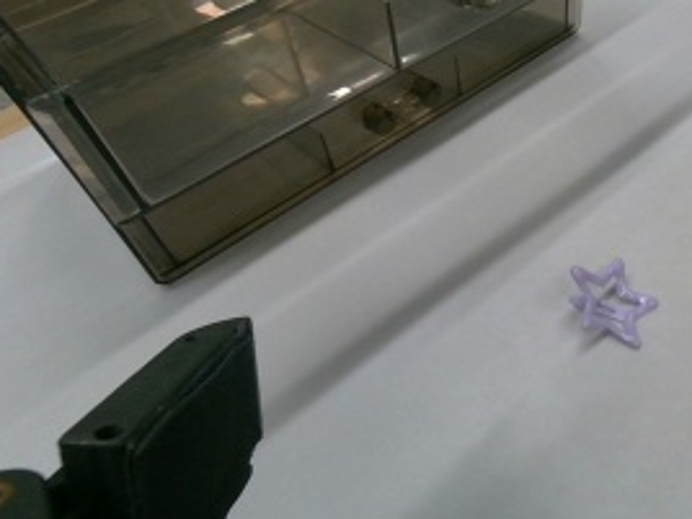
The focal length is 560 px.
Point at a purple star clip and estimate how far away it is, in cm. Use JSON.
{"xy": [613, 305], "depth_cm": 17.6}
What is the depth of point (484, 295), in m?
0.186
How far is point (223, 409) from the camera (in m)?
0.078
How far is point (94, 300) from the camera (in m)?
0.213
